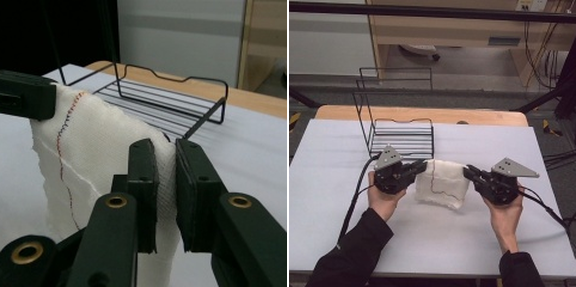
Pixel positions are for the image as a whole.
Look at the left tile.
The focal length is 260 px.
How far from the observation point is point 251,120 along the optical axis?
37.6cm

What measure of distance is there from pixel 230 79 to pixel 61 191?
4.863 ft

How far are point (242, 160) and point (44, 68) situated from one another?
1.47 meters

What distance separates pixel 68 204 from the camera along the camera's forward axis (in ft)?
0.56

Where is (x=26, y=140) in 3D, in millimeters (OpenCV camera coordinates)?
(-178, -5, 395)

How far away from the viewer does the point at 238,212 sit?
0.210 ft

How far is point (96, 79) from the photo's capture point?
558 mm

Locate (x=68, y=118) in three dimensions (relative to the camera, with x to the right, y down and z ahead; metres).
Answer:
(-0.046, -0.015, 0.160)

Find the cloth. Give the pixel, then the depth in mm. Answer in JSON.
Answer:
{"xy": [93, 150], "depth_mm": 137}

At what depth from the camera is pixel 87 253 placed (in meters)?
0.05

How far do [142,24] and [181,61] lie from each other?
35.1 centimetres

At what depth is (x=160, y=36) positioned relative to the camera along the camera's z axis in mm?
1629

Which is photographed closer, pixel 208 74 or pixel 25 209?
pixel 25 209

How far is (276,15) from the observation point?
1.22 m

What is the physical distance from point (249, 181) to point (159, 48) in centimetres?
154.8

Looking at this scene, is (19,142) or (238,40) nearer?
(19,142)

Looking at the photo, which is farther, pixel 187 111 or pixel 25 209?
pixel 187 111

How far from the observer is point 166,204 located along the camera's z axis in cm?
9.4
